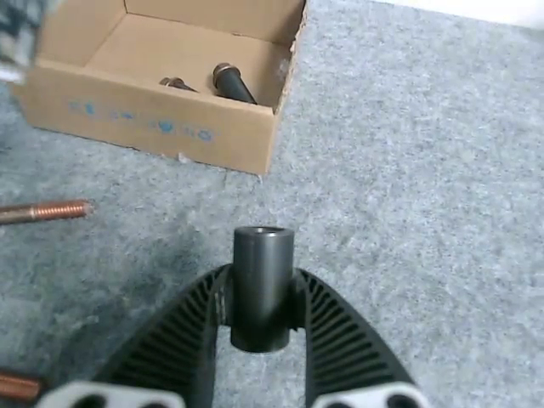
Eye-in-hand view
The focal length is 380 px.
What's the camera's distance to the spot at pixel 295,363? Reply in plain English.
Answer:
Estimated at 17.3 cm.
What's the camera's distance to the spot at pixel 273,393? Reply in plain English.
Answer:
Estimated at 16.5 cm.
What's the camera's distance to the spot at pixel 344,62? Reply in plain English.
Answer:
Estimated at 31.6 cm.
